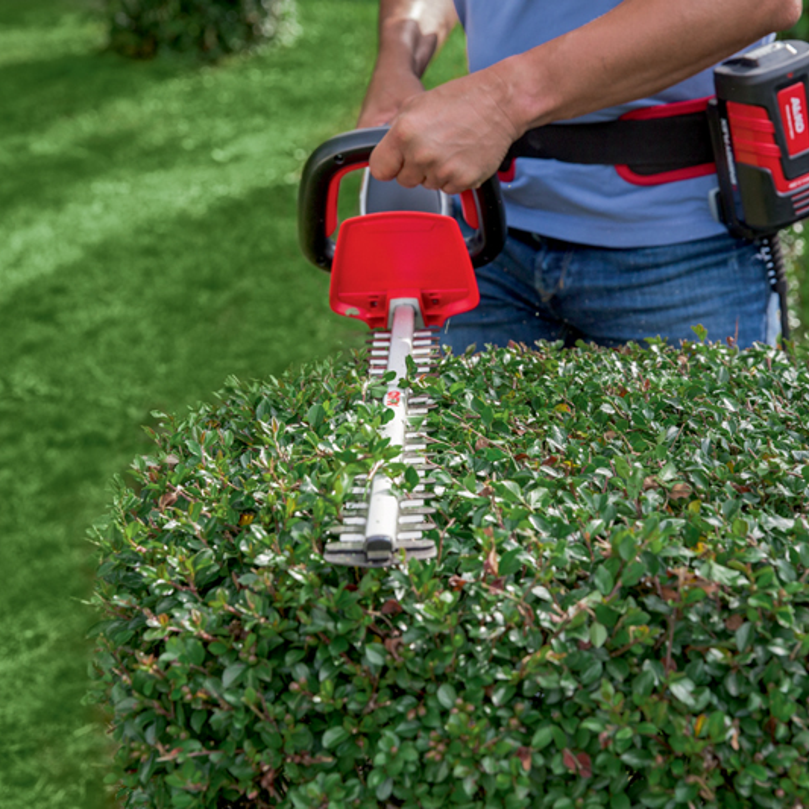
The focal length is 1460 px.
is the spot at pixel [462, 491] nearer to camera compared to the blue jeans located at [620, 295]
(yes/no)

yes

The belt strap located at [623, 143] is how far from the camera? Give it in meters. Reply in plain English.

About 1.62 m.

how far away is the trimmer front handle located at [358, 158] from the camera in this shot
Give it in meters. Reply in plain English.

Maybe 1.48 m.

